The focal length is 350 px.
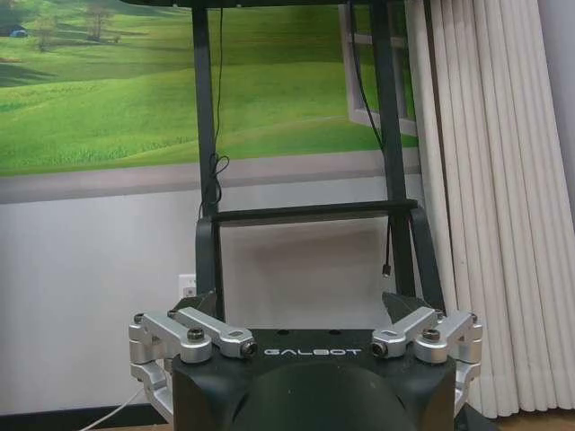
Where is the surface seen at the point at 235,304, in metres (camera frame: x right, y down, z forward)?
(-0.141, 0.266, 1.072)

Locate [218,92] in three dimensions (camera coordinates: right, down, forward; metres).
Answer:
(-0.200, -0.396, 1.109)

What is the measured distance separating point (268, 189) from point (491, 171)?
0.637m

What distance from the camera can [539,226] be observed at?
94.2 centimetres

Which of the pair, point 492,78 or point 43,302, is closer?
point 492,78

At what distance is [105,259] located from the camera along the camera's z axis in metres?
1.074

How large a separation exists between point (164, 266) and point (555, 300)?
3.619ft

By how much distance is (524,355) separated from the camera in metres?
0.920

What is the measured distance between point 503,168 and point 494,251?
0.231m

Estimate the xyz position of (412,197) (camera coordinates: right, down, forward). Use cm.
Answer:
(40.7, -6.4, 109.1)

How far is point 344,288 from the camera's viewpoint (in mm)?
1080

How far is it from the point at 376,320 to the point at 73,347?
0.928m

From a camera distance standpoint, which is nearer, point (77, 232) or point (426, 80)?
point (426, 80)

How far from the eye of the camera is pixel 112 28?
3.673 ft

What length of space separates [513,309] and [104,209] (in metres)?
1.209

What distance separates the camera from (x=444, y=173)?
97.5 centimetres

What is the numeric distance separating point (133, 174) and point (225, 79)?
41.8cm

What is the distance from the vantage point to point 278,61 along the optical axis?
1119 mm

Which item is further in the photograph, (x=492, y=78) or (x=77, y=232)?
(x=77, y=232)

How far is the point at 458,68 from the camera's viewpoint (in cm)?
98.0

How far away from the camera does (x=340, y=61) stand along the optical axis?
112.2cm
